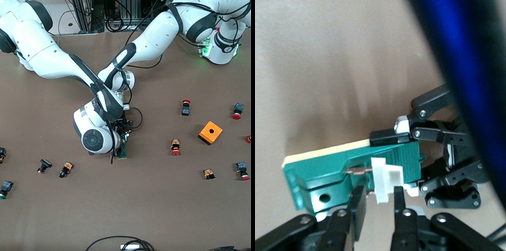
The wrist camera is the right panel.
how far do the fingers have to go forward to get to the white block @ (387, 180)
Answer in a sentence. The remaining forward travel before the fingers are even with the white block @ (387, 180) is 0.8 centimeters.
how much do we shift the wrist sideways to center the fingers on the white block @ (387, 180)
Answer in a sentence. The TCP must translate sideways to align with the white block @ (387, 180), by 0.7 centimeters to the right.
